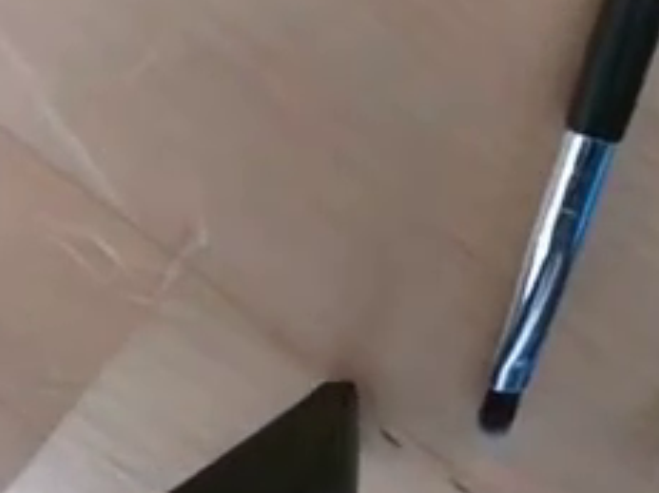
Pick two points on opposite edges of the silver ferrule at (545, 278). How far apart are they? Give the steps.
True size ≈ 3.1 cm
Opposite edges: (509, 392), (591, 137)
Apparent size = √((591 − 509)² + (392 − 137)²) = 268 px
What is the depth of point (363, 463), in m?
0.11
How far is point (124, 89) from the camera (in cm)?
9.6
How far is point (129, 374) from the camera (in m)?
0.11
